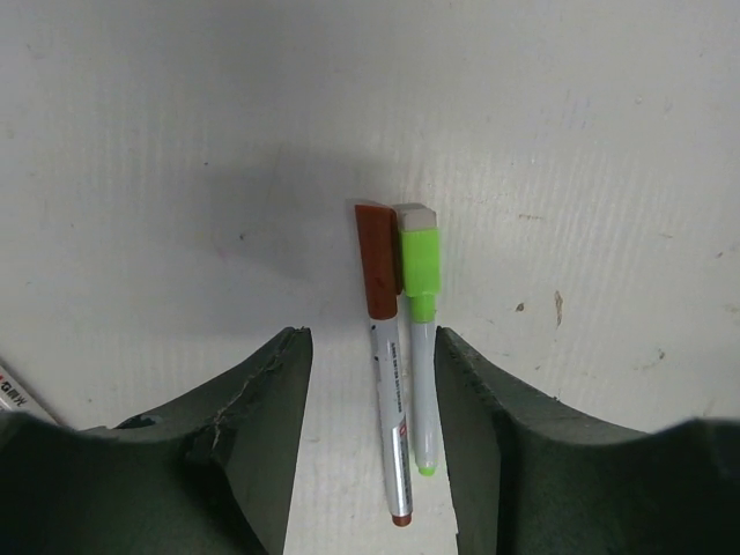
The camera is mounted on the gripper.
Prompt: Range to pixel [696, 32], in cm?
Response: Roughly 15.6 cm.

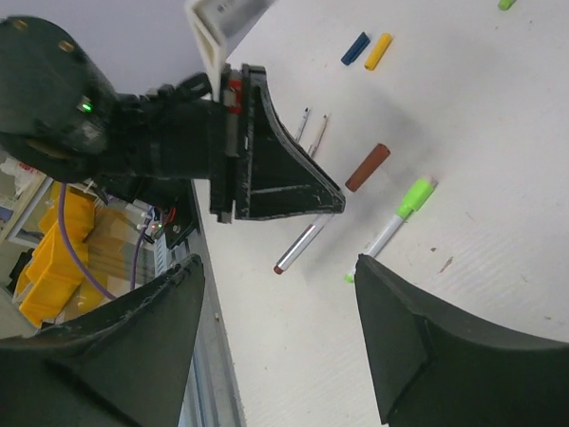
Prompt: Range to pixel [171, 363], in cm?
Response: Roughly 10.4 cm.

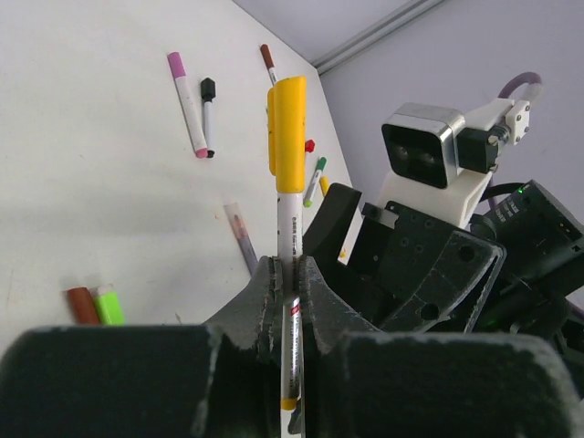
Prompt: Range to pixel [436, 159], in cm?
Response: Roughly 19.5 cm.

